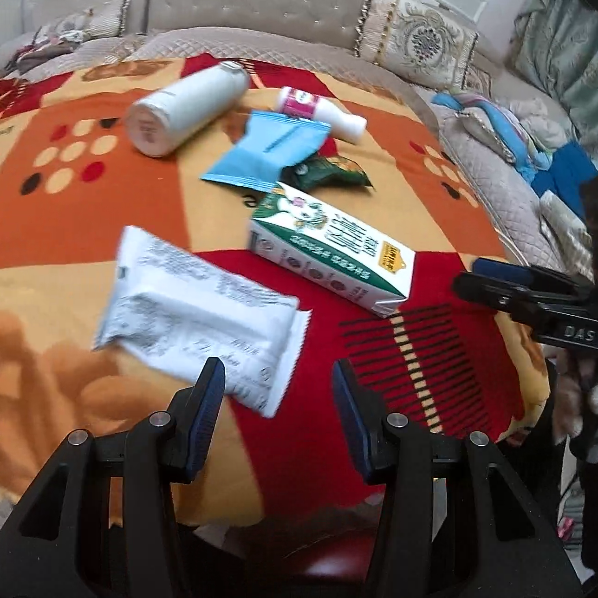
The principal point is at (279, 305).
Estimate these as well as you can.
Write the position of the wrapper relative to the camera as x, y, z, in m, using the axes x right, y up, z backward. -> (-0.044, -0.012, -0.154)
